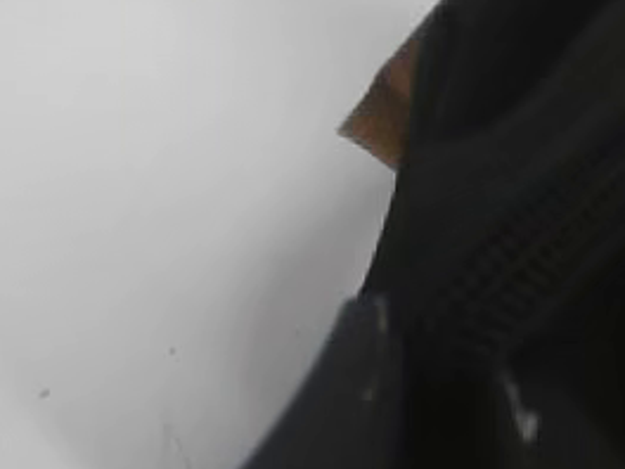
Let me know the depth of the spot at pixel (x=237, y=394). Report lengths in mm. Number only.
350
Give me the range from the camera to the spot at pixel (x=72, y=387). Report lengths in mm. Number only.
341
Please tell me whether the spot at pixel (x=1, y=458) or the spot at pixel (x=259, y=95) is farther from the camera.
spot at pixel (x=259, y=95)
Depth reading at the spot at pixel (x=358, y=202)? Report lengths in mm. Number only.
407
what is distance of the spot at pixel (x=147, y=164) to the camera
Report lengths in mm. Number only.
404
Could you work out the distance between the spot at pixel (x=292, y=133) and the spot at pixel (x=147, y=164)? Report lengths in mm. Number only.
56
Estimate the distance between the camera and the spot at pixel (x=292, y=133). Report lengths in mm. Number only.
428
